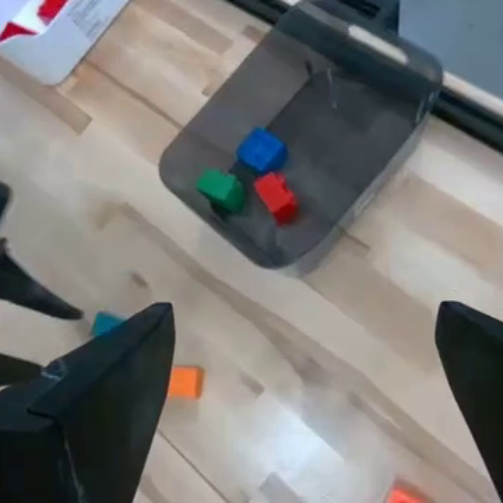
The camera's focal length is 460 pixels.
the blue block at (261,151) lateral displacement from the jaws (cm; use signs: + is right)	-2.2
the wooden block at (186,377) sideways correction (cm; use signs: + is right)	-8.4
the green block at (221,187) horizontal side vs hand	left
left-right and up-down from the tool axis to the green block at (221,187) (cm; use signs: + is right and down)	-5.6, 3.0
